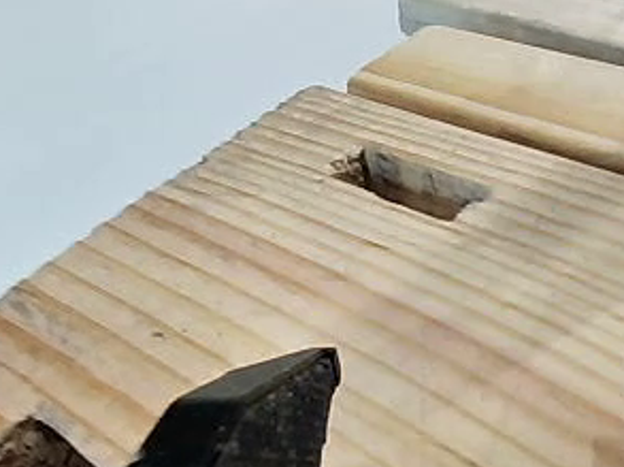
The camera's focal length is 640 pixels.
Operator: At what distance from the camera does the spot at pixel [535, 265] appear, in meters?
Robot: Its depth is about 0.127 m.
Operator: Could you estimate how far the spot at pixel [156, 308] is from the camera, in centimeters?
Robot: The depth is 14.2 cm.
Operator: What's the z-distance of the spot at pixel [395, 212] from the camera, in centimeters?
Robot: Close to 14.9 cm.
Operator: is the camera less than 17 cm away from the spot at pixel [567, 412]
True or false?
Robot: true
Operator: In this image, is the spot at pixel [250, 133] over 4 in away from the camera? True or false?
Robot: true
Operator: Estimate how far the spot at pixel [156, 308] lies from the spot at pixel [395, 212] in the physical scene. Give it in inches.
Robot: Around 2.1 in.
